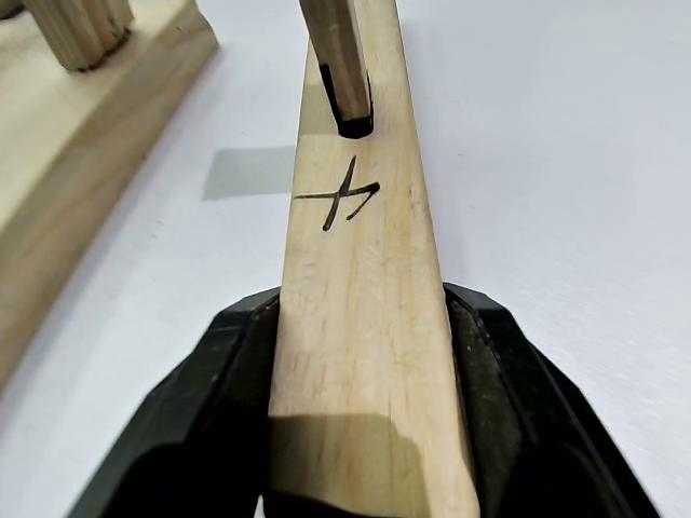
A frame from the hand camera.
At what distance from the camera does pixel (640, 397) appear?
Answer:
3.2 inches
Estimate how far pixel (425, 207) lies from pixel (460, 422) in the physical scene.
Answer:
2.3 inches
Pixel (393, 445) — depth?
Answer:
2.6 inches
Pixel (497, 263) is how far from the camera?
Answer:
3.8 inches
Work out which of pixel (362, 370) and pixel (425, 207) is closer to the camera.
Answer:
Pixel (362, 370)
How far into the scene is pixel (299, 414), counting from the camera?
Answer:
2.8 inches
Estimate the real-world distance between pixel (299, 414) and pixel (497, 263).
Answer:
2.7 inches
